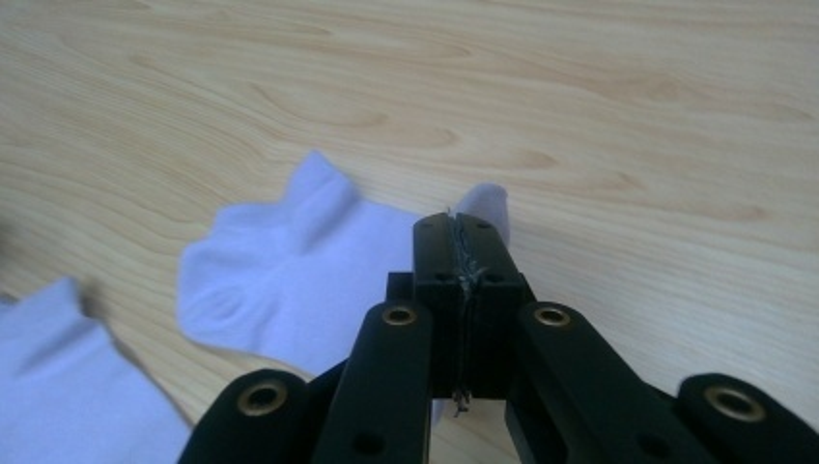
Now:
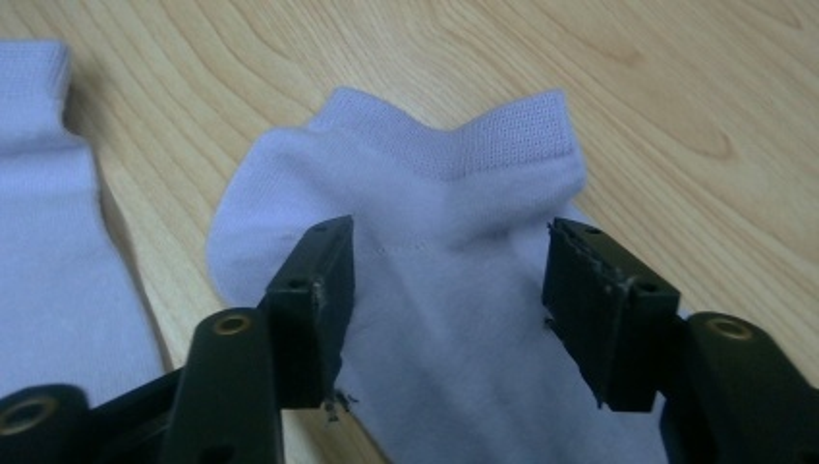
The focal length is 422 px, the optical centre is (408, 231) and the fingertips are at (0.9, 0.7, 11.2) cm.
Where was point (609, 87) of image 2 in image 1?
[372, 141]
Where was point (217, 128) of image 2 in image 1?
[165, 277]
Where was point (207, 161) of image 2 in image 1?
[165, 296]
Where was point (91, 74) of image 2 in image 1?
[90, 286]
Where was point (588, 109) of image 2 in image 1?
[365, 158]
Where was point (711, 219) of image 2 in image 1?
[454, 177]
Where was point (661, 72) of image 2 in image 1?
[399, 117]
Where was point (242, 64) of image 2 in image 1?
[169, 238]
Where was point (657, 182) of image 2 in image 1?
[416, 174]
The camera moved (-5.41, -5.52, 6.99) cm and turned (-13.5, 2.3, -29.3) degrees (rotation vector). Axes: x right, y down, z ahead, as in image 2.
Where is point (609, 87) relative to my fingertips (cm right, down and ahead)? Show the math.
In image 1: (372, 141)
Lens distortion: small
With the camera's turn undone = (372, 141) rotated by (13.5, -2.3, 29.3) degrees = (431, 22)
Parallax in x = 431 - 609 = -178 px
Pixels from centre = 431 - 408 = 23 px
Depth = (focal length * move right - pixels from centre * move ahead) / parallax = (422 * (-5.41) - 23 * 6.99) / (-178) = (-2283.02 - 160.77) / (-178) = -2443.79 / (-178) = 13.7 cm
Right of the camera = (x - centre x) * depth / focal length = (609 - 408) * 13.7 / 422 = 6.5 cm
Down from the camera = (y - centre y) * depth / focal length = (87 - 231) * 13.7 / 422 = -4.7 cm
From the fingertips = (right, down, depth) - fingertips = (6.5, -4.7, 13.7) - (0.9, 0.7, 11.2) = (5.6, -5.4, 2.5) cm
Would the fingertips close on that exact spot? no
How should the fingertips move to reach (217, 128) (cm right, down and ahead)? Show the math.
In image 1: (165, 277)
Lens distortion: small
With the camera's turn undone = (165, 277) rotated by (13.5, -2.3, 29.3) degrees = (168, 43)
Parallax in y = 43 - 128 = -85 px
Pixels from centre = 43 - 231 = -188 px
Depth = (focal length * move down - pixels from centre * move ahead) / parallax = (422 * (-5.52) - (-188) * 6.99) / (-85) = (-2329.44 - (-1314.12)) / (-85) = -1015.32 / (-85) = 11.9 cm
Right of the camera = (x - centre x) * depth / focal length = (217 - 408) * 11.9 / 422 = -5.4 cm
Down from the camera = (y - centre y) * depth / focal length = (128 - 231) * 11.9 / 422 = -2.9 cm
From the fingertips = (right, down, depth) - fingertips = (-5.4, -2.9, 11.9) - (0.9, 0.7, 11.2) = (-6.3, -3.6, 0.7) cm
Would the fingertips close on that exact spot? no
